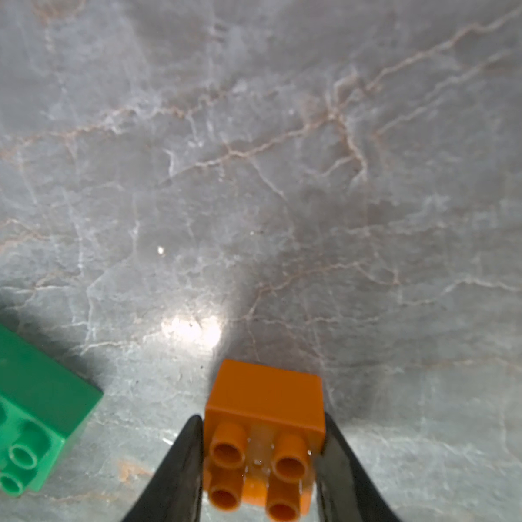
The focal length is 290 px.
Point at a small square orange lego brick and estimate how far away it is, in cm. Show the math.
Location: (263, 414)
Opposite edges: (204, 431), (319, 453)
Size in pixels = sqrt((319 - 204)^2 + (453 - 431)^2) = 117 px
Physical size ≈ 3.2 cm
Depth = focal length * physical size / size in pixels = 290 * 3.2 / 117 = 7.9 cm
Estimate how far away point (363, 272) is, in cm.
7.9
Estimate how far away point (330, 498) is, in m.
0.07
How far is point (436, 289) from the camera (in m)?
0.08
